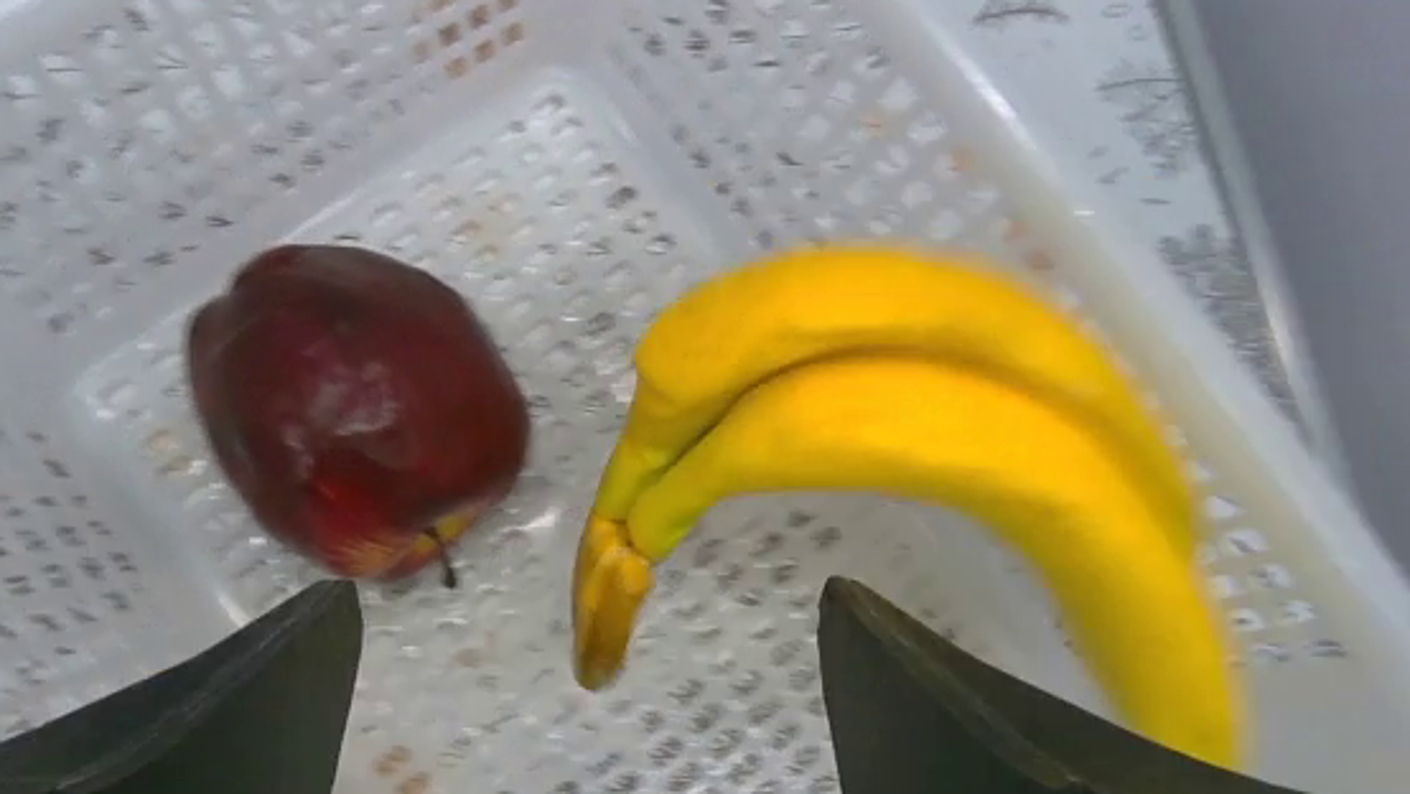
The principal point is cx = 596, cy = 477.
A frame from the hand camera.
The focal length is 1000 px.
What are the camera-frame x, y, z coordinates of the red apple, in inches? The axes are x right, y up, z backward.
-2.1, 0.6, -8.9
